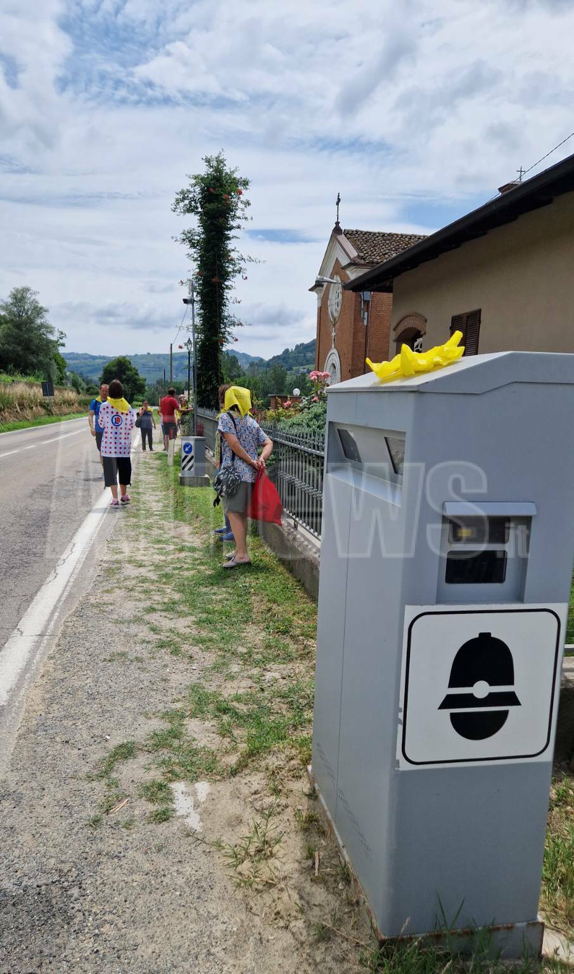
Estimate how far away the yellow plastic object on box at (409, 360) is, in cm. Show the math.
Opposite edges: (370, 370), (464, 347)
Real size ~ 26.6 cm
Size in pixels = sqrt((464 - 370)**2 + (370 - 347)**2) = 97 px
Focal length ~ 640 px
Distance from the camera = focal length * real size / size in pixels = 640 * 26.6 / 97 = 175.5 cm
